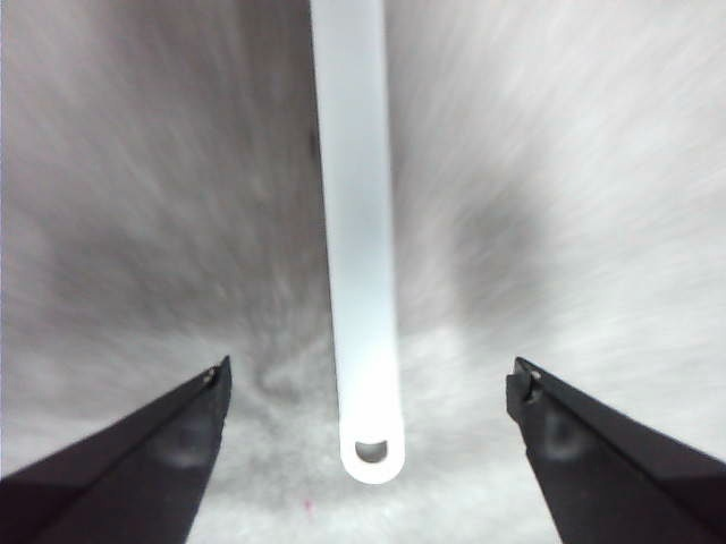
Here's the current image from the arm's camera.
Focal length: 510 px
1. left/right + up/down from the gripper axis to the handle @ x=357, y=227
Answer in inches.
0.2 inches left, then 1.2 inches up.
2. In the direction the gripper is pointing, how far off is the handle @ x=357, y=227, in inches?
Roughly 1.3 inches.
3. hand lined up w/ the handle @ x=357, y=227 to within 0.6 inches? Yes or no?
no
